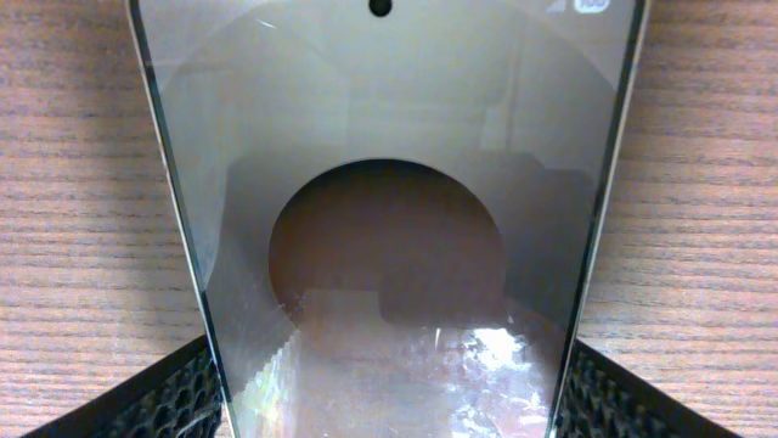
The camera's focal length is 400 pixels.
From the current fingertip position, the phone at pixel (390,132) is reached by moving 0.0 inches right, 2.1 inches up and 0.2 inches forward.
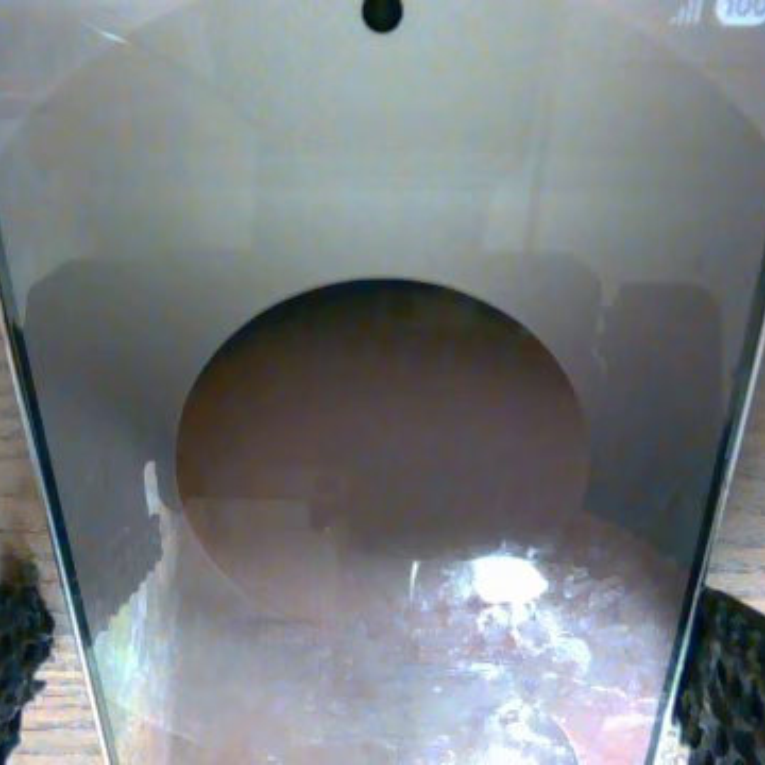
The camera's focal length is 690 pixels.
From the current fingertip position, the phone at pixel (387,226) is reached by moving 0.2 inches right, 2.1 inches up and 0.2 inches forward.
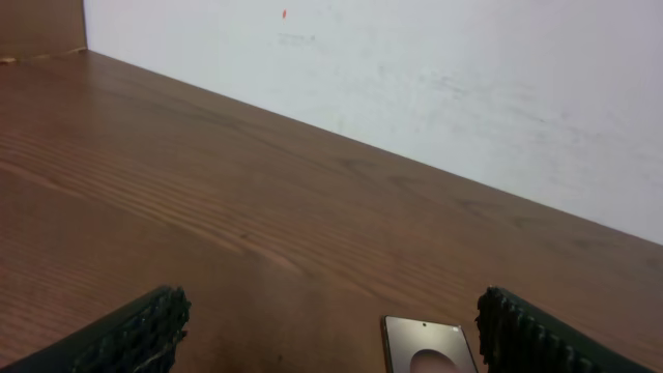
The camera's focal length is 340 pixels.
From the current fingertip position, the phone is reached by moving 3.0 inches right, 6.7 inches down and 4.7 inches forward.
